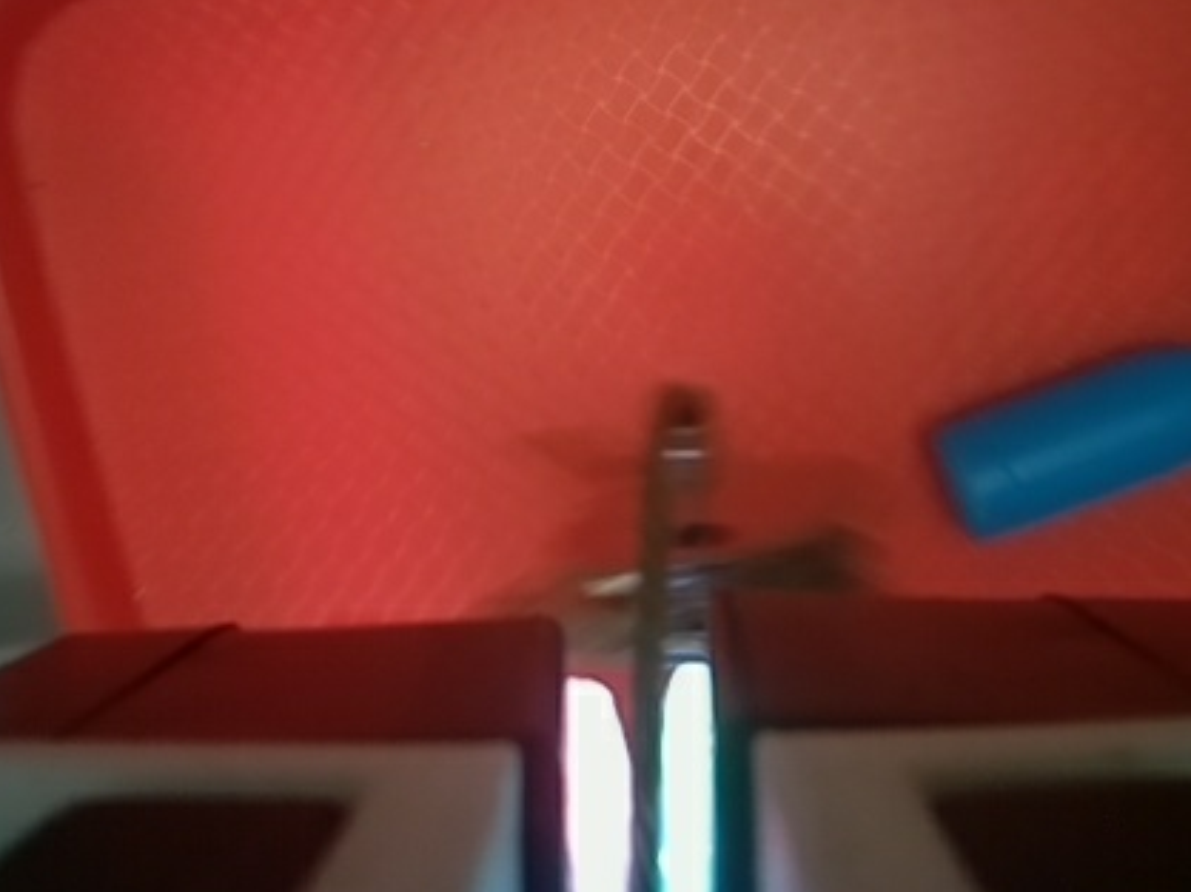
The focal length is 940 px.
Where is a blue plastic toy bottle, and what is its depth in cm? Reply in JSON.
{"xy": [1092, 437], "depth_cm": 23.8}
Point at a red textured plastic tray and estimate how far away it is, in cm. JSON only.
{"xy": [870, 75], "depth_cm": 25.3}
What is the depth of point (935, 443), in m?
0.269
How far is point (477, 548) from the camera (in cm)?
28.9
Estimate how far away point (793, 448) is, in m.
0.274
